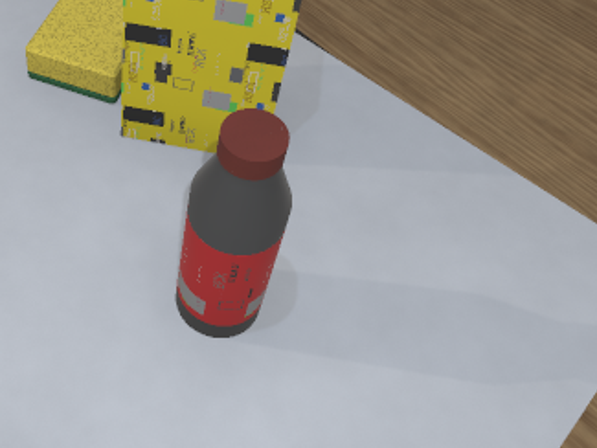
nearer of the bottle @ (234, 224) and the surface at (232, 107): the bottle @ (234, 224)
sensor-to-surface at (188, 217) distance: 0.381 meters
the surface at (204, 112) vs the surface at (252, 145) closest: the surface at (252, 145)
depth at the surface at (259, 129): 0.342 meters
closer one (the surface at (70, 221), the surface at (206, 256)): the surface at (206, 256)
estimated 3D distance, the surface at (232, 107) to the bottle @ (234, 224): 0.141 meters
